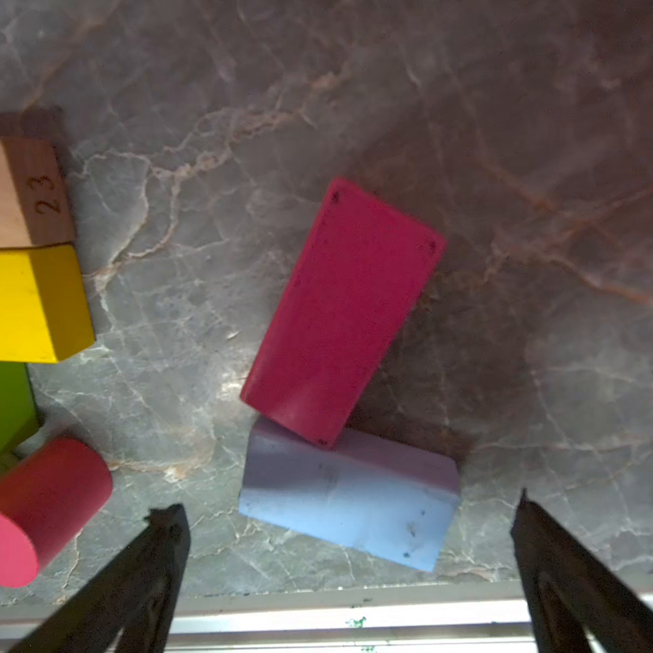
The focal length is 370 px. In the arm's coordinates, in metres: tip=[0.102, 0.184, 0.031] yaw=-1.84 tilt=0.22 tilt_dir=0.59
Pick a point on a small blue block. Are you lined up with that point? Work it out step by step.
Small blue block: pixel (370, 495)
Spot straight below the gripper: (355, 499)
Gap right in the image ≈ 0.005 m
Gap up in the image ≈ 0.002 m
Image right, in the arm's axes = (cos(yaw), sin(yaw)) = (cos(-1.84), sin(-1.84)) = (-0.266, -0.964)
Image up, in the arm's axes = (-sin(yaw), cos(yaw)) = (0.964, -0.266)
Move = gap right * image right + gap up * image up = 0.005 * (-0.266, -0.964) + 0.002 * (0.964, -0.266) = (0.001, -0.005) m
New position = tip + move = (0.102, 0.184) + (0.001, -0.005) = (0.103, 0.179) m
Length of the move = sqrt(0.001^2 + (-0.005)^2) = 0.005 m
Lined up (within 0.02 m)? 0.005 < 0.02, so yes
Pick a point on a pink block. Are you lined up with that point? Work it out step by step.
Pink block: pixel (370, 257)
Spot straight below the gripper: (355, 499)
Gap right in the image ≈ 0.003 m
Gap up in the image ≈ 0.065 m
Image right, in the arm's axes = (cos(yaw), sin(yaw)) = (cos(-1.84), sin(-1.84)) = (-0.266, -0.964)
Image up, in the arm's axes = (-sin(yaw), cos(yaw)) = (0.964, -0.266)
Move = gap right * image right + gap up * image up = 0.003 * (-0.266, -0.964) + 0.065 * (0.964, -0.266) = (0.062, -0.020) m
New position = tip + move = (0.102, 0.184) + (0.062, -0.020) = (0.164, 0.164) m
Length of the move = sqrt(0.062^2 + (-0.020)^2) = 0.065 m
Lined up (within 0.02 m)? 0.065 >= 0.02, so no
